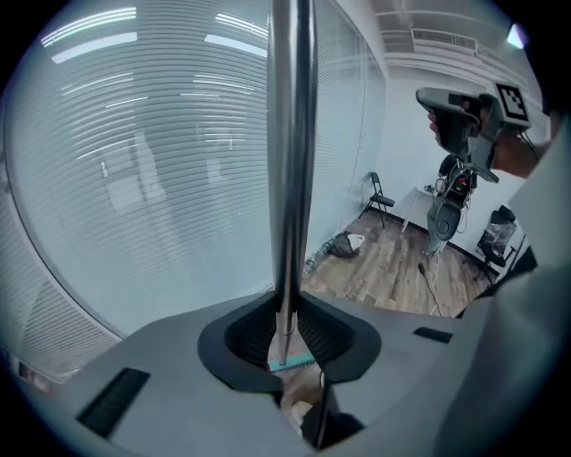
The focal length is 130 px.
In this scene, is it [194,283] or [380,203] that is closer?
[194,283]

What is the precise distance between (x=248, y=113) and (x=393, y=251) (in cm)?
195.8

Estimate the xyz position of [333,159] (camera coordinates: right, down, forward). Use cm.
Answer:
(36.1, -52.5, 93.9)

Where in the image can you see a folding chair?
[379, 193]

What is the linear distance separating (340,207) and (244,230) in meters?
1.13

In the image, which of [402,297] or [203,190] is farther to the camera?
[402,297]

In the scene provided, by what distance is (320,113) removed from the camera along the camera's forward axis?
0.65 metres

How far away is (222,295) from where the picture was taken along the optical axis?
703mm

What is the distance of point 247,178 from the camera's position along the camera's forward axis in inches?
21.17

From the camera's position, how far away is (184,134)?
11.94 inches

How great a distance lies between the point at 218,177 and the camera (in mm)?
447

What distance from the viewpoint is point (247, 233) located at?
0.66 m

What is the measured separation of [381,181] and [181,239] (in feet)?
9.28

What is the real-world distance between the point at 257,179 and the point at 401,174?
2.53 metres

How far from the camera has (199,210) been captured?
0.45m

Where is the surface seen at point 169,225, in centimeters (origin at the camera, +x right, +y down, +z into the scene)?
(-40.3, -0.8, 38.3)

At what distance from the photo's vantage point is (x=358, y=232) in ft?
5.79

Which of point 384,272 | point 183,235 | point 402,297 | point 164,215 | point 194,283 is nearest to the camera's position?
point 164,215
